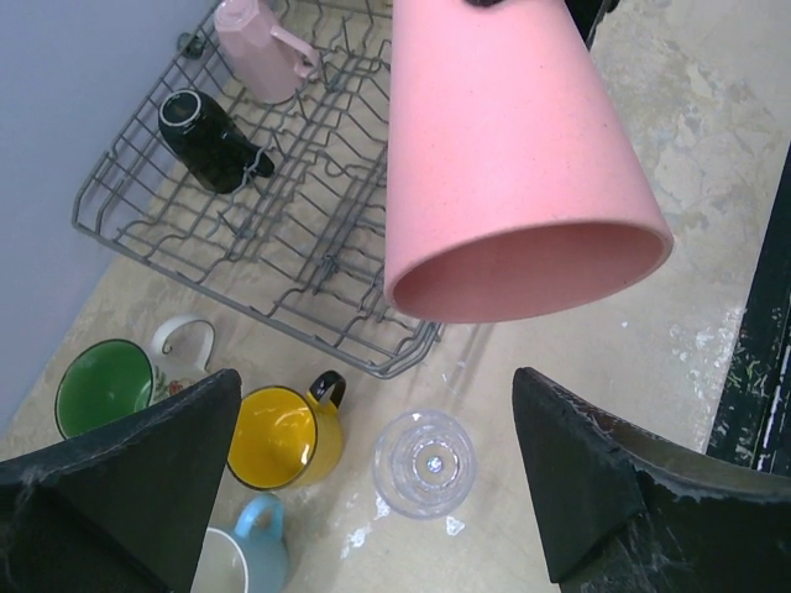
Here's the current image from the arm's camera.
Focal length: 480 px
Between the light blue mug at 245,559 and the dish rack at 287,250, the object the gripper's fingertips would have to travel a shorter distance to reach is the light blue mug.
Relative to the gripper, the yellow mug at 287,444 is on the left.
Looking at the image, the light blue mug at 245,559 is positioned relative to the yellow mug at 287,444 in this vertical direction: down.
